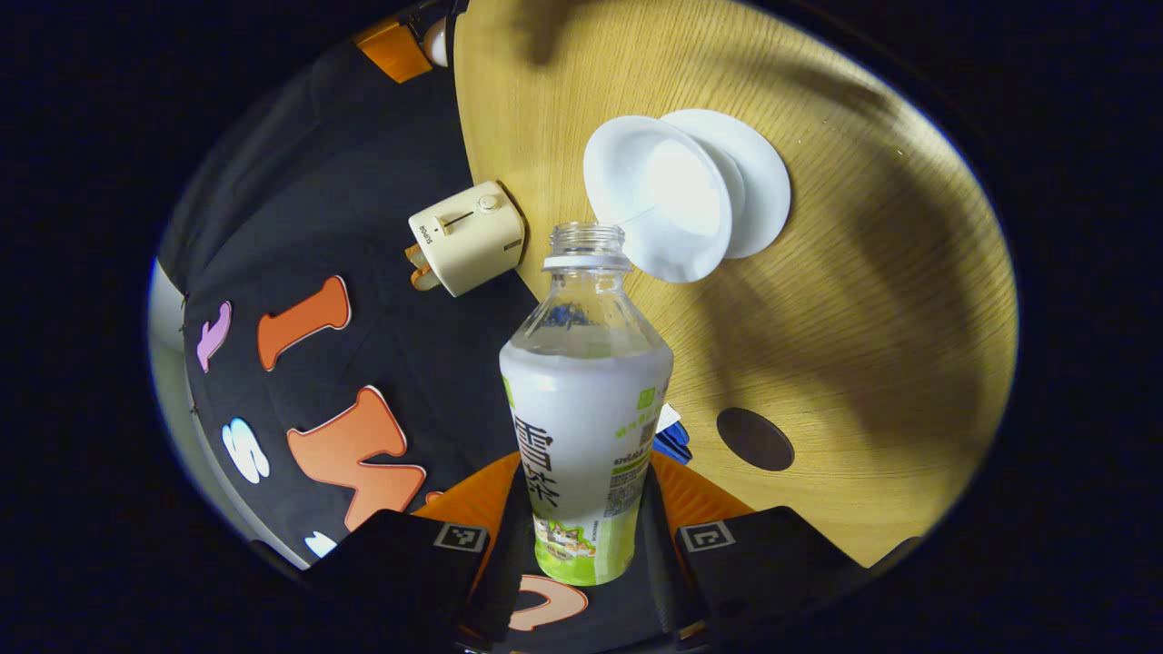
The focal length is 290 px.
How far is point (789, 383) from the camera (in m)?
0.166
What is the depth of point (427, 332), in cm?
48.8
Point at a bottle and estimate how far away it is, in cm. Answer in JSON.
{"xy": [587, 357], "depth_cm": 7.7}
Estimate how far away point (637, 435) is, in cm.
8.4
